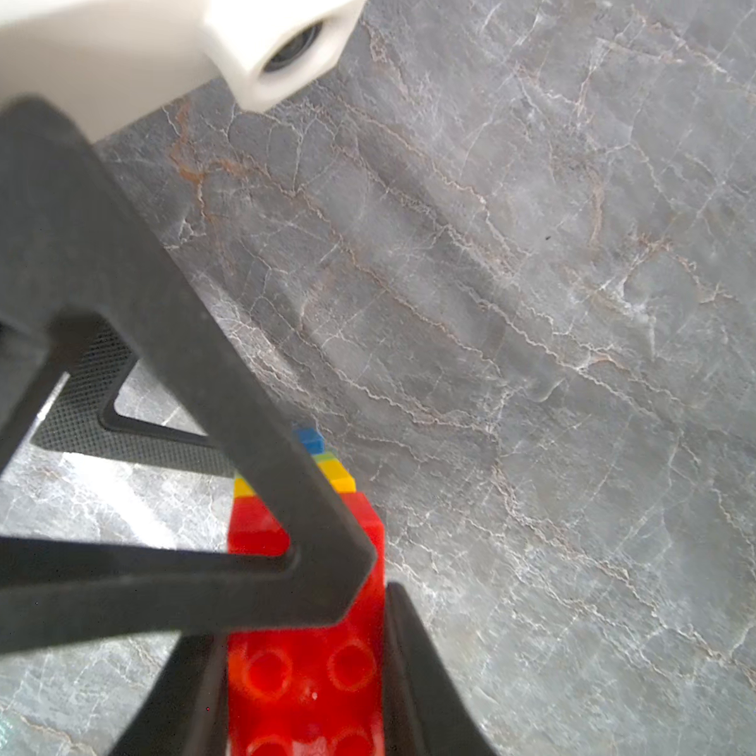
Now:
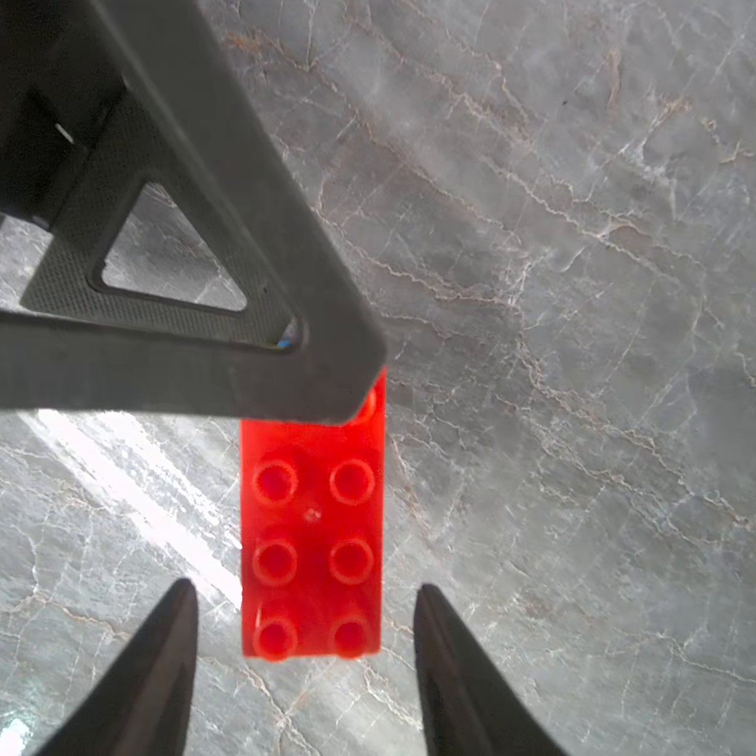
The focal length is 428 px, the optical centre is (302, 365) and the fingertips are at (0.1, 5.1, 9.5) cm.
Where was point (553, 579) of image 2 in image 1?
[522, 707]
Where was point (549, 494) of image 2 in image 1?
[521, 621]
